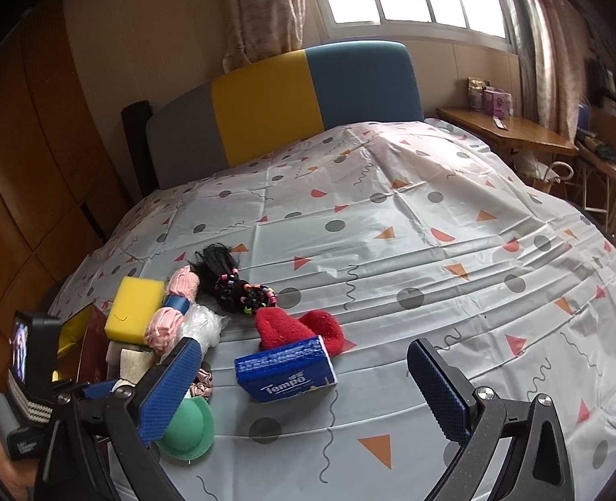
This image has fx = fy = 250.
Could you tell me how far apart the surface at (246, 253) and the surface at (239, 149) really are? 0.637 m.
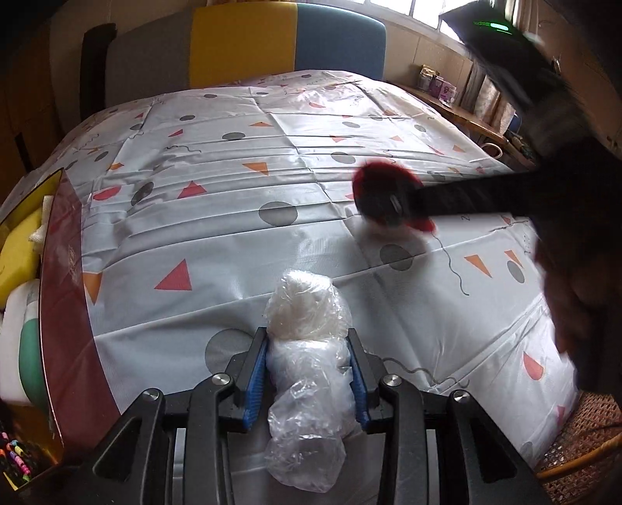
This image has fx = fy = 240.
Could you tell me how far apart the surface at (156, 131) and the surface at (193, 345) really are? 0.363 m.
